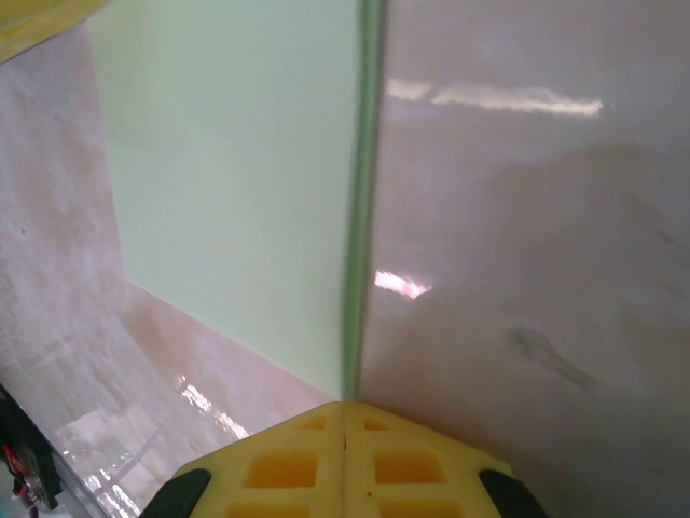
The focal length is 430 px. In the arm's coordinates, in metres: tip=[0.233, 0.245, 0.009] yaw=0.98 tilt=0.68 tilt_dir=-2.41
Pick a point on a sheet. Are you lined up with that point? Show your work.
Sheet: at (237, 172)
Going straight down, the gripper lands at: (349, 422)
Offset right in the picture ≈ -0.029 m
Offset up in the picture ≈ 0.053 m
Picture right, in the arm's axes = (cos(yaw), sin(yaw)) = (cos(0.98), sin(0.98)) = (0.557, 0.830)
Picture up, in the arm's axes = (-sin(yaw), cos(yaw)) = (-0.830, 0.557)
Move = offset right · picture right + offset up · picture up = -0.029 · (0.557, 0.830) + 0.053 · (-0.830, 0.557) = (-0.060, 0.005) m
Target = tip + move = (0.233, 0.245) + (-0.060, 0.005) = (0.173, 0.250) m
Distance to move = √((-0.060)² + 0.005²) = 0.060 m
Lined up (within 0.02 m)? 0.060 ≥ 0.02, so no
